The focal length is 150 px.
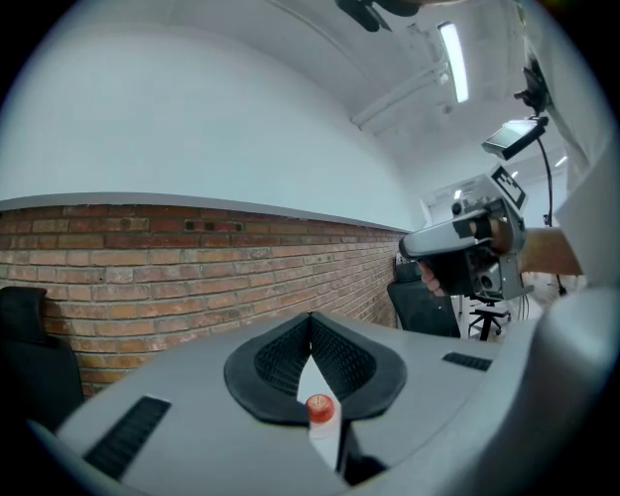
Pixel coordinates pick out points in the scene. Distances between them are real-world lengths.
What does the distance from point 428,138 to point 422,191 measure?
1.191 meters

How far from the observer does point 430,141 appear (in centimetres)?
217.6

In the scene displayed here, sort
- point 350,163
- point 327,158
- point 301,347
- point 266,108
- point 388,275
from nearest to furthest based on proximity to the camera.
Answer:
point 301,347
point 266,108
point 327,158
point 350,163
point 388,275

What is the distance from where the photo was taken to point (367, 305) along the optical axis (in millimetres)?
1118

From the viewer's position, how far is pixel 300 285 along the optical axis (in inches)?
28.91

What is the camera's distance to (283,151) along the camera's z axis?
63.7 centimetres

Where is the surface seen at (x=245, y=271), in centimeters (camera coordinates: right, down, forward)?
(-26.0, 9.5, 57.3)

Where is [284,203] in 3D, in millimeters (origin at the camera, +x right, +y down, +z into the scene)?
(-106, -181, 591)

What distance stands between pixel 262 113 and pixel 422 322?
1621 millimetres

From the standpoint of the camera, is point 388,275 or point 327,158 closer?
point 327,158

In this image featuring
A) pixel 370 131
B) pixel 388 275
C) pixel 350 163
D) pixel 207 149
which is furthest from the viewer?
pixel 370 131

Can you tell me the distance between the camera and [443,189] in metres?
2.261

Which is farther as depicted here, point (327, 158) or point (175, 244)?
point (327, 158)

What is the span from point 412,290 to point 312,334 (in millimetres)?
1222

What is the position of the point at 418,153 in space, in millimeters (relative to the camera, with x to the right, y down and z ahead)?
(2296, -1995, 2424)

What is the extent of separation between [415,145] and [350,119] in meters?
2.073

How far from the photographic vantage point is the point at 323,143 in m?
0.901

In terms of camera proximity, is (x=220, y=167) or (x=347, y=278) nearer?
(x=220, y=167)

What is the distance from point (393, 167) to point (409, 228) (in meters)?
1.264

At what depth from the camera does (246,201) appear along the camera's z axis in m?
0.484

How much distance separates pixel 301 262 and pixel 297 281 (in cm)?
10.0

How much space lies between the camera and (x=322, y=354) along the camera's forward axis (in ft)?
0.292

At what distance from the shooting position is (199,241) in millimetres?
476
